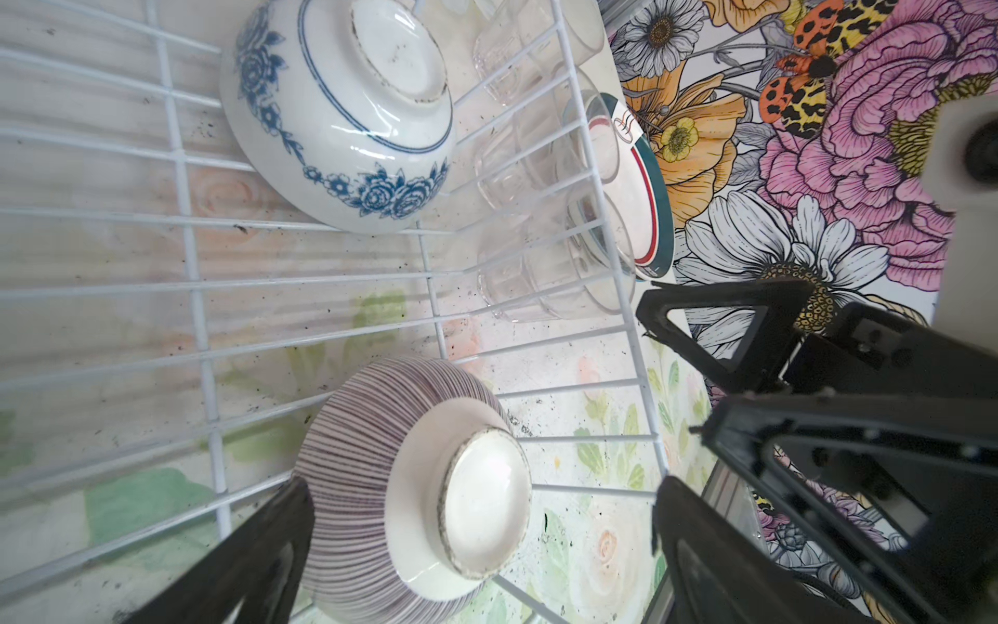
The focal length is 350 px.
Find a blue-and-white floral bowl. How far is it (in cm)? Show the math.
Pixel: (338, 107)
Edge pixels: (226, 117), (452, 117)
Span in pixels = 452 - 226 = 226 px
Physical span: about 9.8 cm
Depth = focal length * physical span / span in pixels = 350 * 9.8 / 226 = 15.2 cm
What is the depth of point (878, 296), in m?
0.462
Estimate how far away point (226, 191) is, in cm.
17.0
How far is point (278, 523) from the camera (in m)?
0.077
